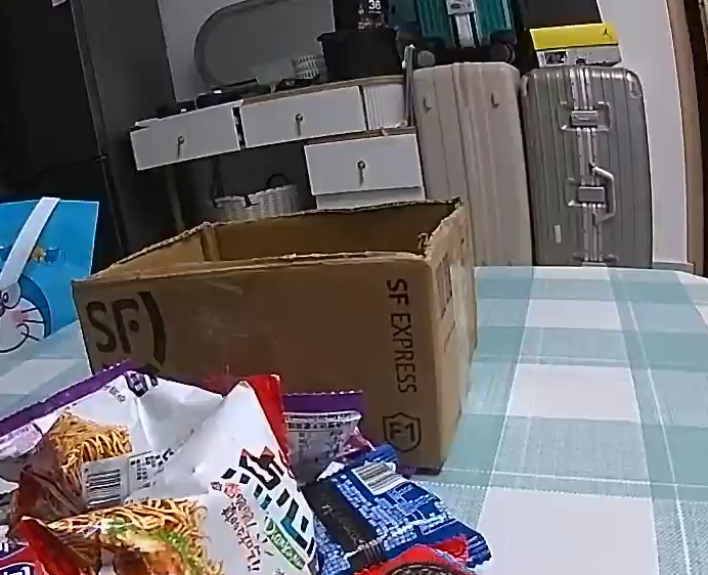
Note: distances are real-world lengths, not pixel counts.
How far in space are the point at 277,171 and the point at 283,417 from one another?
2.15 metres

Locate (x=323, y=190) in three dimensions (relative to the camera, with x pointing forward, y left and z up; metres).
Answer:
(2.147, 0.097, 0.333)

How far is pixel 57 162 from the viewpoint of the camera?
2372 mm

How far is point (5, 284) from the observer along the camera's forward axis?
2.470 feet

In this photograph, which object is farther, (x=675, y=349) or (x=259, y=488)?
(x=675, y=349)

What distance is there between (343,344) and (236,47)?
2.50m

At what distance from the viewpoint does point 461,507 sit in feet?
0.93

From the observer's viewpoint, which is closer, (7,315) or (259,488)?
(259,488)

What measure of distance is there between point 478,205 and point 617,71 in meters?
0.65

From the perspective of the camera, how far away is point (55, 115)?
230.7cm

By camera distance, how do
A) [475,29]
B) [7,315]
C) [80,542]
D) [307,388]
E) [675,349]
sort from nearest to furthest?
1. [80,542]
2. [307,388]
3. [675,349]
4. [7,315]
5. [475,29]

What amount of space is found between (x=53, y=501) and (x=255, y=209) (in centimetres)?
206.0

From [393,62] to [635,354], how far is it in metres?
1.77

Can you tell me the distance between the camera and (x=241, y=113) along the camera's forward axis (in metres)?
2.14

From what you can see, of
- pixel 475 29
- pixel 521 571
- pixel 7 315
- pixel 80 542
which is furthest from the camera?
pixel 475 29

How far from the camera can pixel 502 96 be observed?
1.88 metres

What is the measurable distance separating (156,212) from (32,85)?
786 mm

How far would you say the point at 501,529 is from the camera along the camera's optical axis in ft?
0.86

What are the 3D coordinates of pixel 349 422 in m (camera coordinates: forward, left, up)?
(0.257, 0.002, -0.056)

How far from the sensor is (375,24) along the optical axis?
2039 mm

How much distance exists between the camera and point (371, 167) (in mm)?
2071

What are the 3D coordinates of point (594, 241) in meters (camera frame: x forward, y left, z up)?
(1.890, -0.758, 0.170)

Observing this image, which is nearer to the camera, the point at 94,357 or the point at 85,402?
the point at 85,402
